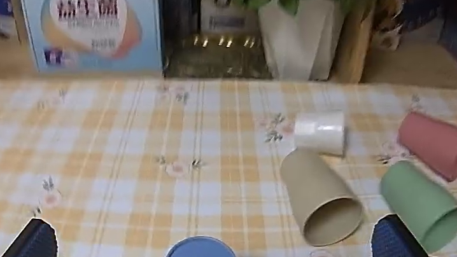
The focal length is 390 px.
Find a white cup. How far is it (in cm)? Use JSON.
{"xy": [319, 131], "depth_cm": 49.6}
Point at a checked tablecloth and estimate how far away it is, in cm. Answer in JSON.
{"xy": [119, 167], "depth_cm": 50.2}
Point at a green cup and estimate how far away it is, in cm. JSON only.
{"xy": [421, 205], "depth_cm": 36.9}
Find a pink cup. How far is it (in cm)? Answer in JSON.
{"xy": [436, 143], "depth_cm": 46.6}
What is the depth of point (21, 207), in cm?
43.5
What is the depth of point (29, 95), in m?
0.65
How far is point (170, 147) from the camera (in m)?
0.54
